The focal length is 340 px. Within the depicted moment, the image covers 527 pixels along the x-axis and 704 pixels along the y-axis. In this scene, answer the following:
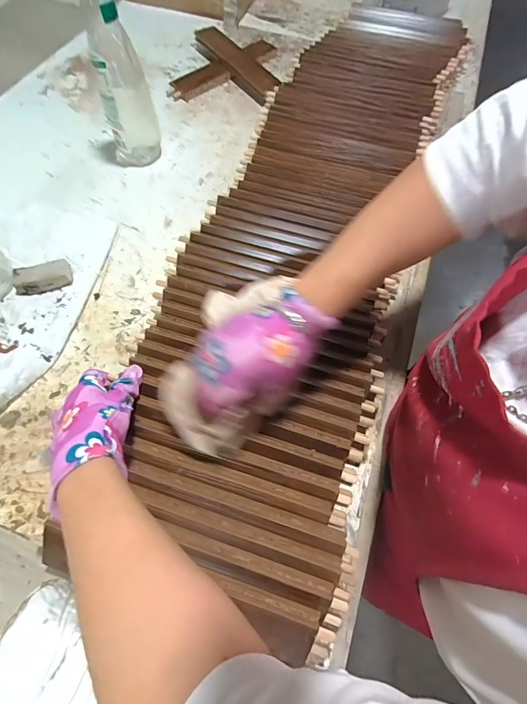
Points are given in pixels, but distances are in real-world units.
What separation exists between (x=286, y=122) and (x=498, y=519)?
0.631 m

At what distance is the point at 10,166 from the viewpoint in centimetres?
57.6

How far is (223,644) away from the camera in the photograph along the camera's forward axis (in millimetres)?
156

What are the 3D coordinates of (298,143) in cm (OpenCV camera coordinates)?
(5.8, -34.1, 55.3)

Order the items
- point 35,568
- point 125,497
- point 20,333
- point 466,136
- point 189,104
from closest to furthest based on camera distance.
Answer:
point 125,497 < point 466,136 < point 35,568 < point 20,333 < point 189,104

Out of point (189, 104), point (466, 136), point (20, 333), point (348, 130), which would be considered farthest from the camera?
point (189, 104)

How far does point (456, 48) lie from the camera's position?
2.237 feet

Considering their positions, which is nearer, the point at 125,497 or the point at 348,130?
the point at 125,497

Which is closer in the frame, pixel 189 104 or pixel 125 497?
pixel 125 497

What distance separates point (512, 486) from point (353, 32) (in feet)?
2.908

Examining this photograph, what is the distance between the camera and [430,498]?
20.4 centimetres

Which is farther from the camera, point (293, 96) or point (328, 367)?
point (293, 96)

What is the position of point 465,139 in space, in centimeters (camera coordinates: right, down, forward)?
(15.5, -16.3, 25.9)

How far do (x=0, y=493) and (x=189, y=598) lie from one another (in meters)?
0.305

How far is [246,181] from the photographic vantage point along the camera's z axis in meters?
0.510

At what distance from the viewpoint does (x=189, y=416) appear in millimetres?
315

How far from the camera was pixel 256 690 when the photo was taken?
0.452 ft

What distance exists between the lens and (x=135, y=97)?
50.7 cm

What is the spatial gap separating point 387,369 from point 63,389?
15.82 inches

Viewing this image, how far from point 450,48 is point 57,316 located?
2.918 feet

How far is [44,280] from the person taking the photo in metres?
0.446

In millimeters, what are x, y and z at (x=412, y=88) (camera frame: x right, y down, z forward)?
(270, -476, 612)

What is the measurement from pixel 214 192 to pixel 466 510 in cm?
55.4
